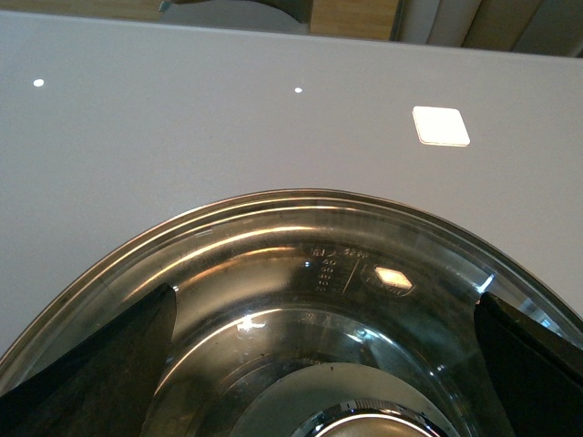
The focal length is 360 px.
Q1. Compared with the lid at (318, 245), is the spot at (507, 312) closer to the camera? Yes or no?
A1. Yes.

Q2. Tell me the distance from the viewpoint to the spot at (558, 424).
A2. I'd say 7.3 cm.

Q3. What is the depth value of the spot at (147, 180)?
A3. Looks like 35.3 cm.

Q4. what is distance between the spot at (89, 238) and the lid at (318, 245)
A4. Straight line: 23.0 cm.

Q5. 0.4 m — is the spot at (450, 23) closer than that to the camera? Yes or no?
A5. No.

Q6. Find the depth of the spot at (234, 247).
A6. Maybe 16.9 cm.

